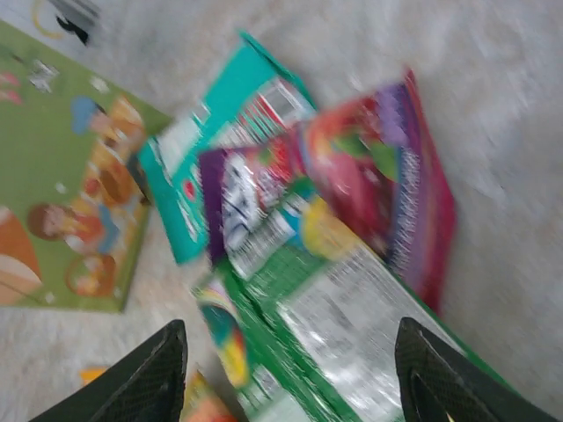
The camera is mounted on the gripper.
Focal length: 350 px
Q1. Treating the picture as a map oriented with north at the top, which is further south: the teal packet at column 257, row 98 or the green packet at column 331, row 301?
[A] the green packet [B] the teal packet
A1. [A]

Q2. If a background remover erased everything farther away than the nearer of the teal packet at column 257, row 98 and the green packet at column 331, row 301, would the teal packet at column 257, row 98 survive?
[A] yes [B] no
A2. [B]

